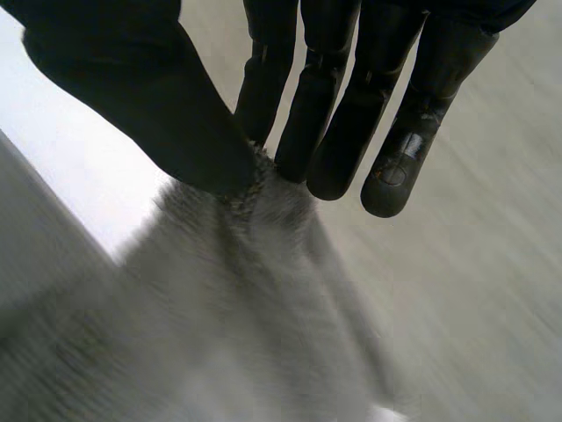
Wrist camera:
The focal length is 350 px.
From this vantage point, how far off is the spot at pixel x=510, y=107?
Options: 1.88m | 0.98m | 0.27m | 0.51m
0.51m

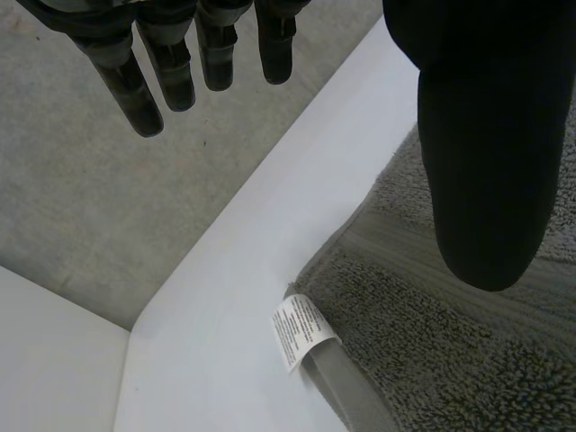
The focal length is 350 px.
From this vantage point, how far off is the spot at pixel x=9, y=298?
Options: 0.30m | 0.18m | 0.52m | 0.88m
0.52m

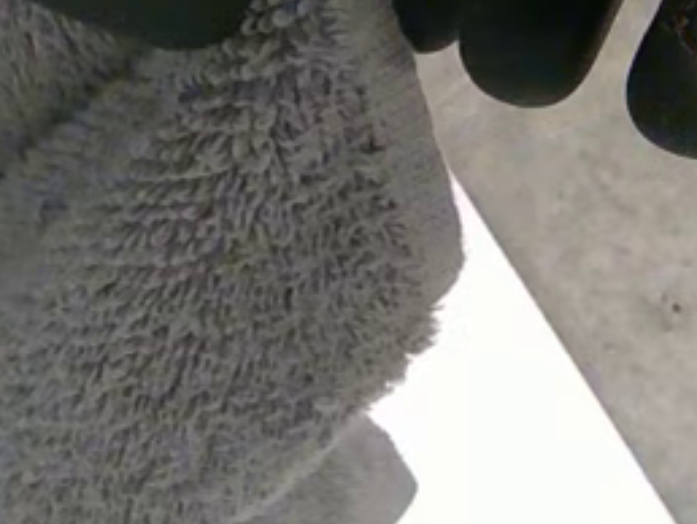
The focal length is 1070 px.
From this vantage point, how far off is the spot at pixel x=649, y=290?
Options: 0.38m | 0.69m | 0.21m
0.69m

